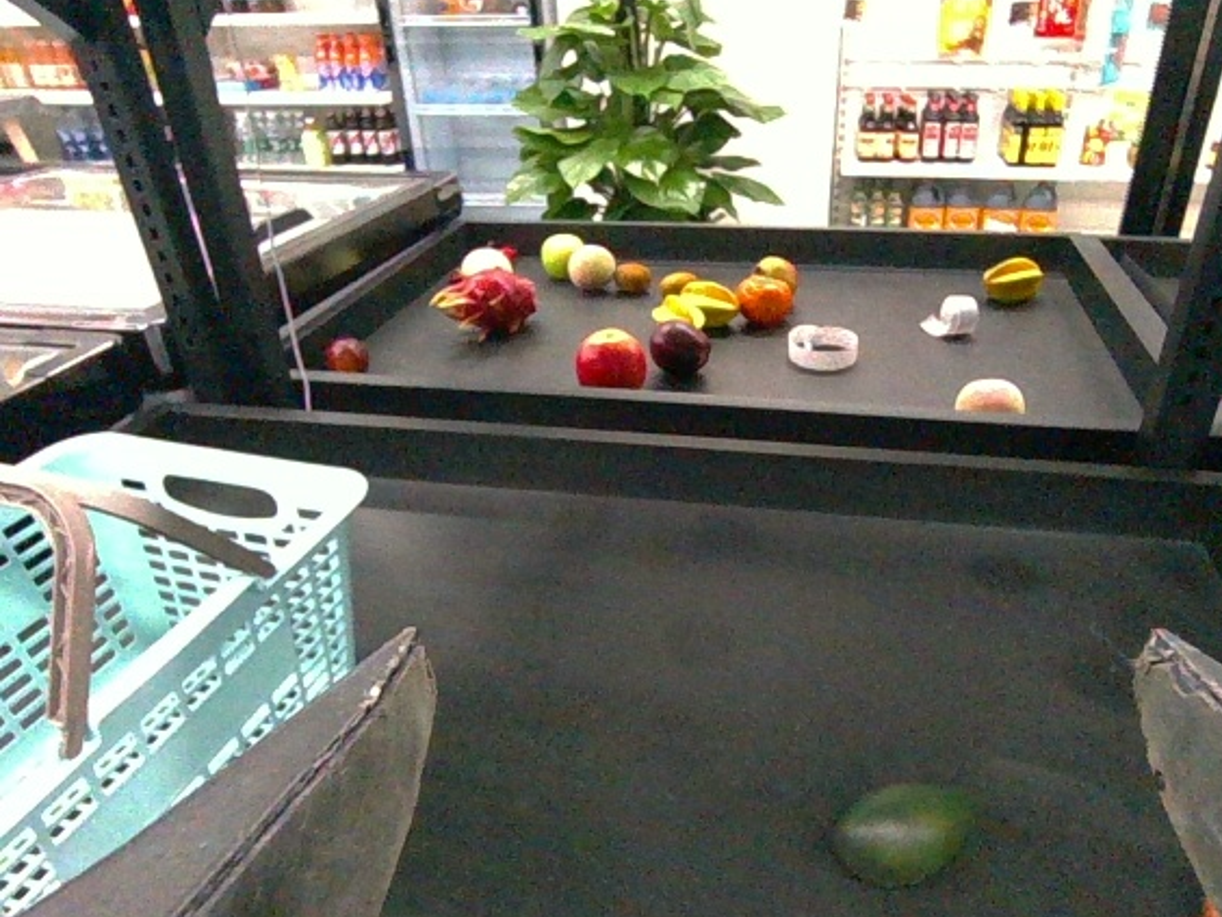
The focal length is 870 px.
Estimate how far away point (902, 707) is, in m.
0.67
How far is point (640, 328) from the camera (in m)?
1.32
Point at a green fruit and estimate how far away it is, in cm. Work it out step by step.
Location: (904, 833)
Edges: (841, 864), (971, 799)
Apparent span = sqrt((971 - 841)^2 + (864 - 799)^2) = 145 px
True span: about 9.5 cm
Depth = focal length * true span / apparent span = 870 * 9.5 / 145 = 57.0 cm
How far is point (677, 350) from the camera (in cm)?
116.0
